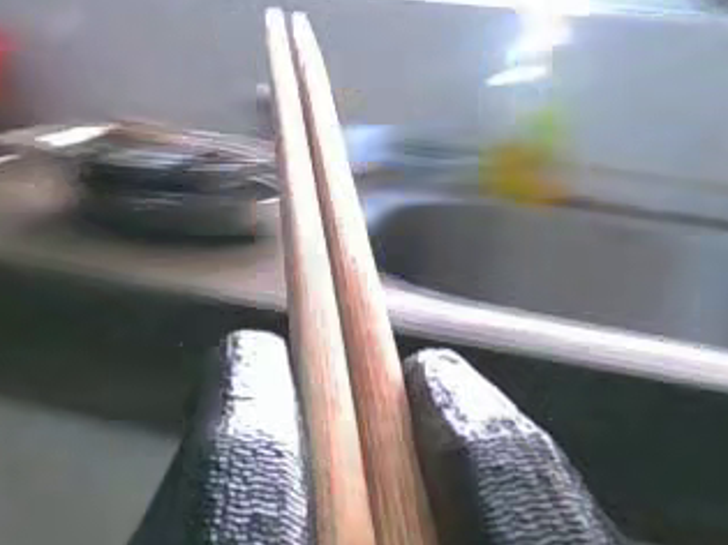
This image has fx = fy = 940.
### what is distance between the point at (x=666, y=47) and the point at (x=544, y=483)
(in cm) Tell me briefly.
~93.5 centimeters

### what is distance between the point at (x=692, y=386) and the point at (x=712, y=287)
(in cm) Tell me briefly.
~48.9 centimeters

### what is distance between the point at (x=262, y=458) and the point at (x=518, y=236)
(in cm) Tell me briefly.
~86.0 centimeters

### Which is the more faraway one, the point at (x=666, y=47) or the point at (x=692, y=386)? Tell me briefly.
Probably the point at (x=666, y=47).

